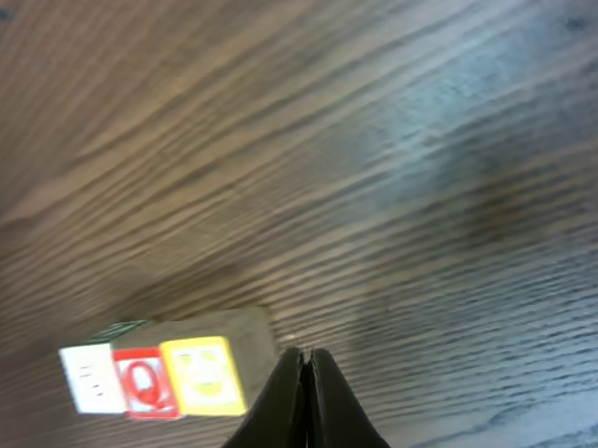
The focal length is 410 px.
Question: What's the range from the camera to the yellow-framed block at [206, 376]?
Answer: 14.6 cm.

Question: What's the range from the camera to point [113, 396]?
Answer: 16.9 cm.

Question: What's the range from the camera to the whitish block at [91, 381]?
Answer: 17.4 cm.

